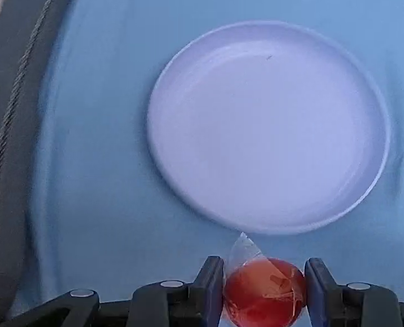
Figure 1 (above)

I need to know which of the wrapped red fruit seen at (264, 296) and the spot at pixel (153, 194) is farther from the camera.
the spot at pixel (153, 194)
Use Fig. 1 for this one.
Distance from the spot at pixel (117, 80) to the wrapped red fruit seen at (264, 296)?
27.7 cm
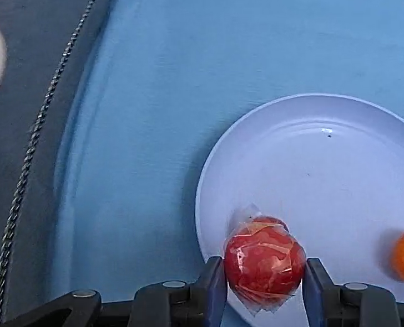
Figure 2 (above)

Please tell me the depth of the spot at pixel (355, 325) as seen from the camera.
9.3 cm
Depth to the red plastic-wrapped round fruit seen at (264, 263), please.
13.6 cm
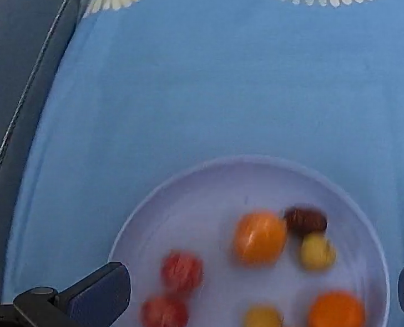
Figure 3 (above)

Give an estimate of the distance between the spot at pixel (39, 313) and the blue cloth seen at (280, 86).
32.4 cm
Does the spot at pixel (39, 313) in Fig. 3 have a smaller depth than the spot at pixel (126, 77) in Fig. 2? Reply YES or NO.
YES
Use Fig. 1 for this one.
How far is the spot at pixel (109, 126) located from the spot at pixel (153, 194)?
7.2 cm
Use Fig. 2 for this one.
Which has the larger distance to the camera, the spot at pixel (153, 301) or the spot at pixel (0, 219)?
the spot at pixel (0, 219)
